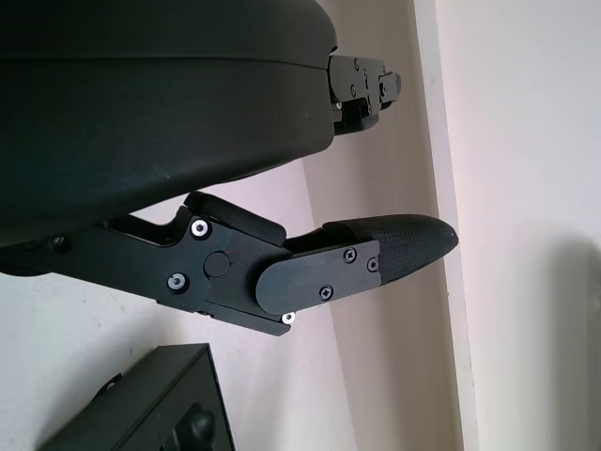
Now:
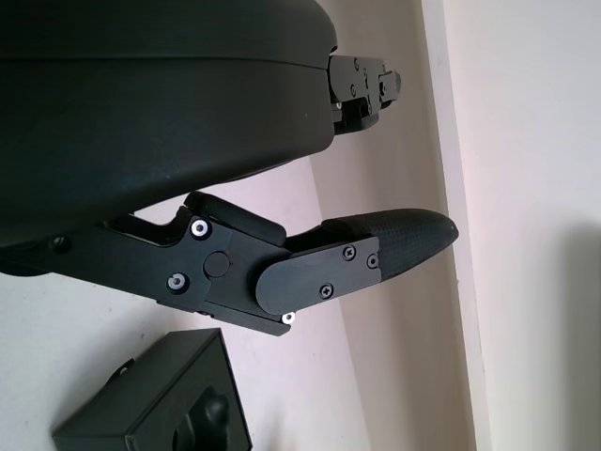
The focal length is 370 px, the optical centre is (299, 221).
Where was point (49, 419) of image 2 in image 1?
[34, 436]
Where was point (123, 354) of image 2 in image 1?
[111, 369]
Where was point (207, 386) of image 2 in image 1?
[193, 402]
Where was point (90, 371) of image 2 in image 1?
[77, 387]
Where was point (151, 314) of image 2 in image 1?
[140, 329]
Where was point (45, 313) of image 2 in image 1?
[33, 329]
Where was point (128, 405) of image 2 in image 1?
[114, 422]
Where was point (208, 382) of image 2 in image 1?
[194, 399]
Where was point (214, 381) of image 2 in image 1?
[201, 397]
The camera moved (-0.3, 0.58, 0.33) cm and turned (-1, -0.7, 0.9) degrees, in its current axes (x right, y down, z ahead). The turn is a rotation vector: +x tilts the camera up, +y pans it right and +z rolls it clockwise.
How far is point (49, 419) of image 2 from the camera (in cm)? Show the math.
Same point in image 1: (34, 436)
Lens distortion: small
Corrected for the turn = (34, 436) rotated by (1, 0.7, -0.9) degrees = (47, 430)
Parallax in y = 430 - 419 = 11 px
Pixels from centre = 430 - 221 = 209 px
Depth = (focal length * move down - pixels from centre * move ahead) / parallax = (370 * 0.58 - 209 * 0.33) / 11 = (214.6 - 68.97) / 11 = 145.63 / 11 = 13.2 cm
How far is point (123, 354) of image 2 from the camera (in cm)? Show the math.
Same point in image 1: (111, 369)
Lens distortion: small
Corrected for the turn = (111, 369) rotated by (1, 0.7, -0.9) degrees = (120, 364)
Parallax in y = 364 - 354 = 10 px
Pixels from centre = 364 - 221 = 143 px
Depth = (focal length * move down - pixels from centre * move ahead) / parallax = (370 * 0.58 - 143 * 0.33) / 10 = (214.6 - 47.19) / 10 = 167.41 / 10 = 16.7 cm
